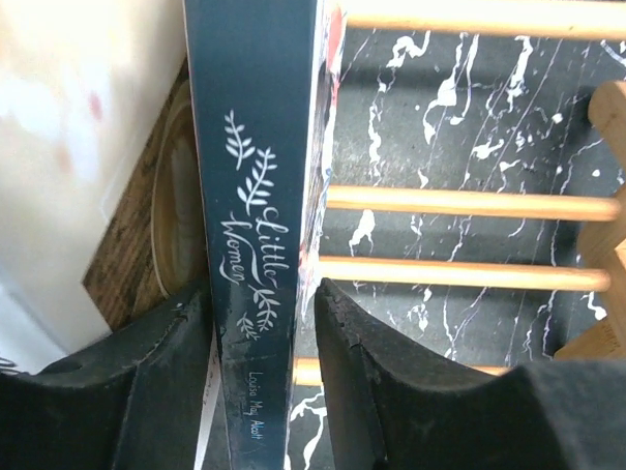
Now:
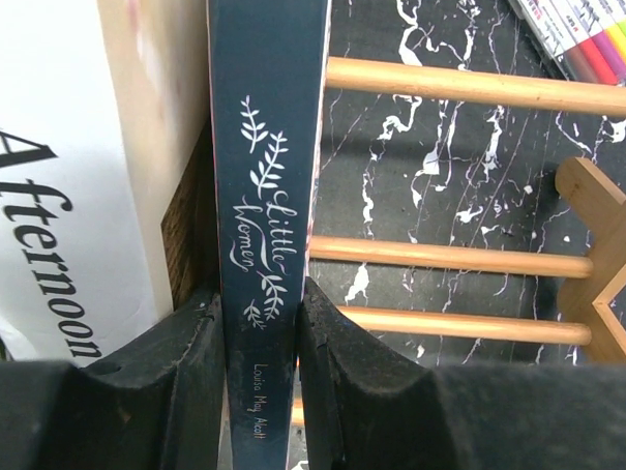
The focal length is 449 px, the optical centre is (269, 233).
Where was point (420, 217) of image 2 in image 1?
[432, 154]
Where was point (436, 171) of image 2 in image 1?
[452, 101]
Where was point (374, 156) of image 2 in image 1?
[382, 86]
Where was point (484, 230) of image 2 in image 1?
[503, 166]
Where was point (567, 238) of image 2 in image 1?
[597, 172]
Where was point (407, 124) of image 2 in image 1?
[421, 46]
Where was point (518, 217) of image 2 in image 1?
[543, 151]
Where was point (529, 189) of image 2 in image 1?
[558, 118]
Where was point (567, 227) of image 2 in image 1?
[598, 160]
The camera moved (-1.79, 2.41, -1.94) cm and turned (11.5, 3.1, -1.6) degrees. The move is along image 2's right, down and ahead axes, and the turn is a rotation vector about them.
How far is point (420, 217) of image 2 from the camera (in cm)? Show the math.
Same point in image 1: (432, 154)
Lens distortion: small
Without the rotation = (432, 154) rotated by (-11.5, -3.1, 1.6) degrees = (404, 250)
Parallax in y = 250 - 217 = 33 px
Pixels from centre = 250 - 233 = 17 px
Depth = (focal length * move down - pixels from centre * move ahead) / parallax = (449 * 2.41 - 17 * (-1.94)) / 33 = (1082.09 - (-32.98)) / 33 = 1115.07 / 33 = 33.8 cm
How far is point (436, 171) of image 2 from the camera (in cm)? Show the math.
Same point in image 1: (452, 101)
Lens distortion: small
Without the rotation = (452, 101) rotated by (-11.5, -3.1, 1.6) degrees = (420, 201)
Parallax in y = 201 - 171 = 30 px
Pixels from centre = 201 - 233 = -32 px
Depth = (focal length * move down - pixels from centre * move ahead) / parallax = (449 * 2.41 - (-32) * (-1.94)) / 30 = (1082.09 - 62.08) / 30 = 1020.01 / 30 = 34.0 cm
